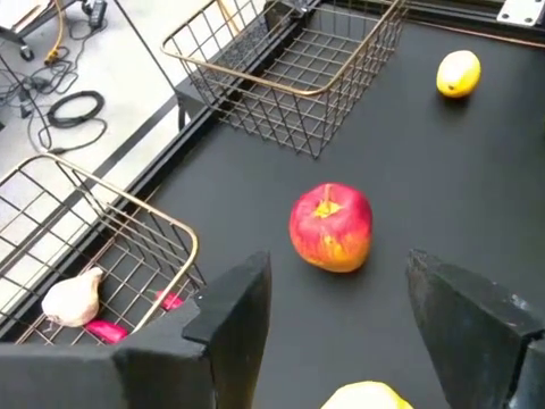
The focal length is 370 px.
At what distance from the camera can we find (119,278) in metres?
0.411

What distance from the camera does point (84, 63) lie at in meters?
2.408

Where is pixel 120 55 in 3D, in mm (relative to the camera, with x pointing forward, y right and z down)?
(2376, -941, -933)

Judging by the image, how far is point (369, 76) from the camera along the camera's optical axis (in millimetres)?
515

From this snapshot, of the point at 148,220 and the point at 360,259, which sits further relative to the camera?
the point at 148,220

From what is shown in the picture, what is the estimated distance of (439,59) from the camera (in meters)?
0.509

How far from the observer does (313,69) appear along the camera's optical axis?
21.48 inches

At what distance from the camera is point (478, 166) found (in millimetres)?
399

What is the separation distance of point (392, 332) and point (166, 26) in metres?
2.544

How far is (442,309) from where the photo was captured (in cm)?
8.1

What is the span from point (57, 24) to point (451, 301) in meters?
3.394

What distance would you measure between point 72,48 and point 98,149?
3.603 ft

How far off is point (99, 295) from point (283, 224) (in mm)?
212

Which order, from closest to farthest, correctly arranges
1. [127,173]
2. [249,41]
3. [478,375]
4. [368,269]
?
1. [478,375]
2. [368,269]
3. [249,41]
4. [127,173]

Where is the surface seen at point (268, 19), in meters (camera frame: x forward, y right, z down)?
(0.632, -0.006, -0.316)

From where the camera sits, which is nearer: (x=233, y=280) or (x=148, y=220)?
(x=233, y=280)

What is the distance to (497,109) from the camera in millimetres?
437

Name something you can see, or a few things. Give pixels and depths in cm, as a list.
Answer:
- red apple (330, 227): 30.3 cm
